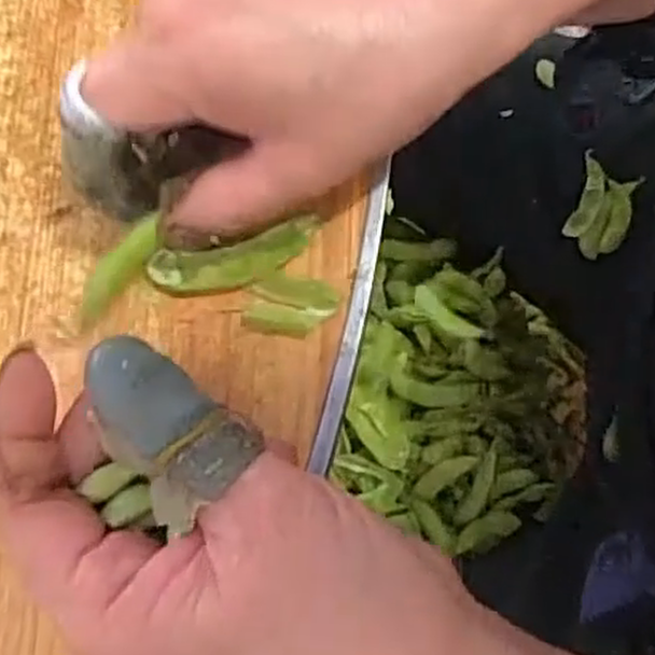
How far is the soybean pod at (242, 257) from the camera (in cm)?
27.5
